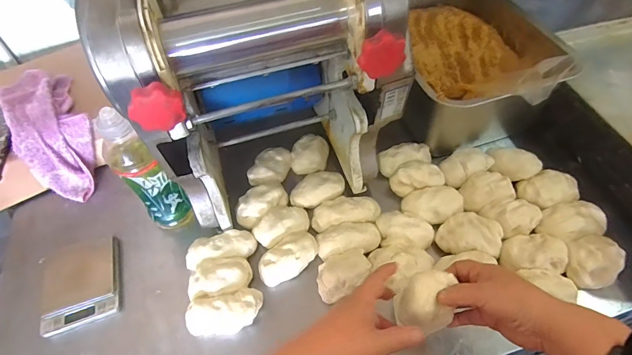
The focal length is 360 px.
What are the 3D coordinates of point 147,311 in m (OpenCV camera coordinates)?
(-0.242, 0.192, 0.522)

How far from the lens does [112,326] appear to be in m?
0.514

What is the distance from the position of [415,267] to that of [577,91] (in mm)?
413

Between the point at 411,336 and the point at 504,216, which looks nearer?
the point at 411,336

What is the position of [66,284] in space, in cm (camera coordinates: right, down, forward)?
(-37.5, 16.0, 54.7)

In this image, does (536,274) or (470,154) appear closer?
(536,274)

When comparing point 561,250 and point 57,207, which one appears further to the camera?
point 57,207

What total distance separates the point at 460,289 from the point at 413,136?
374 millimetres

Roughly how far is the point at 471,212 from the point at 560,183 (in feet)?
0.510

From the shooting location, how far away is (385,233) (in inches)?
21.71

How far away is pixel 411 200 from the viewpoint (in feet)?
1.875

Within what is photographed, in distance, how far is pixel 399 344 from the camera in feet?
1.141

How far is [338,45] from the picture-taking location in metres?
0.412

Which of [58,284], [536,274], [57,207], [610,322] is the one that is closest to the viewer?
[610,322]

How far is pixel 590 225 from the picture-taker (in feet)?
1.756

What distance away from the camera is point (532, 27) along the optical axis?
0.632 m

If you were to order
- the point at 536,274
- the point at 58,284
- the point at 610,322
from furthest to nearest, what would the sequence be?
the point at 58,284 > the point at 536,274 > the point at 610,322

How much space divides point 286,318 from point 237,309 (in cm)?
7.2

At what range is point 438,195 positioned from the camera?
21.98 inches

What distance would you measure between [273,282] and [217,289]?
78 mm

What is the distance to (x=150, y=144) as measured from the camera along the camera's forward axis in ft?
1.249

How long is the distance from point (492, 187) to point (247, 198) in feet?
1.264

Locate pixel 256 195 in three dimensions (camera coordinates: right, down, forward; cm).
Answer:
(-9.4, 2.9, 58.0)
